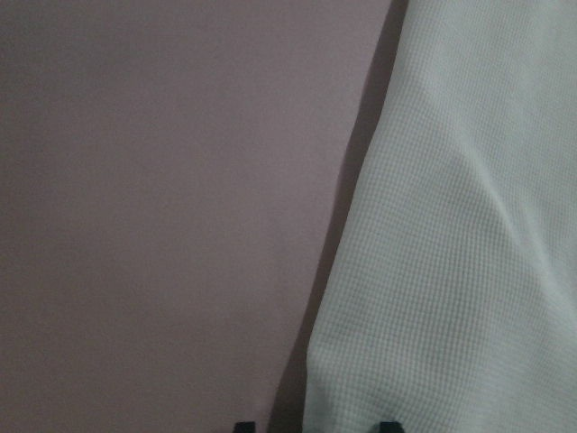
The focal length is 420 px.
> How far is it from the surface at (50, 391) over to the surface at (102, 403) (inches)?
0.7 inches
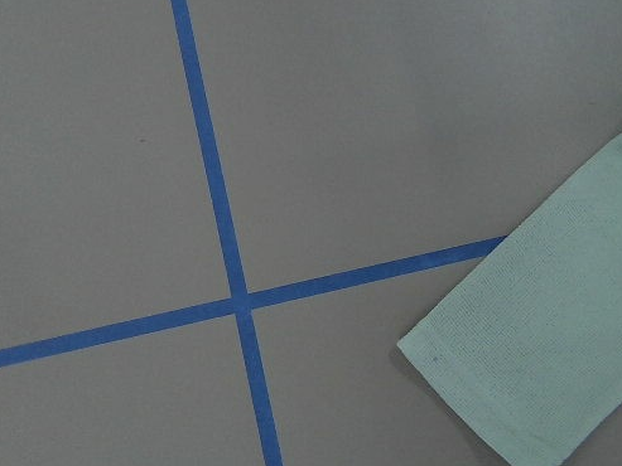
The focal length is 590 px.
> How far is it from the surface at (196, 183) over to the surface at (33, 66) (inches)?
5.0 inches
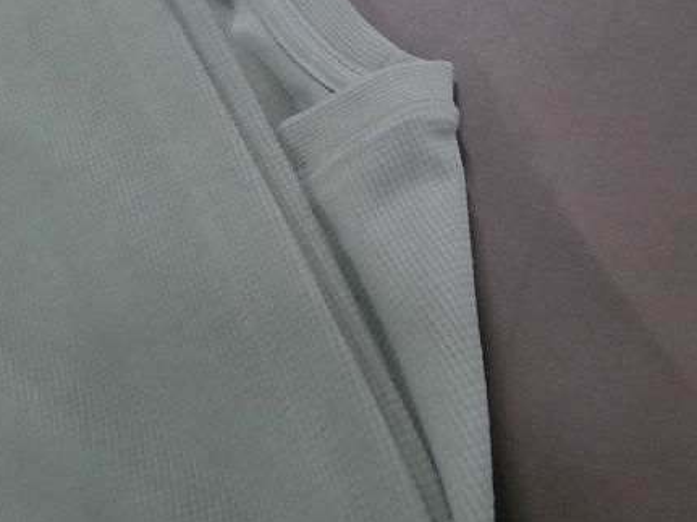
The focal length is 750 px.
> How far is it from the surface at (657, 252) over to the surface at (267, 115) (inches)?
5.0 inches
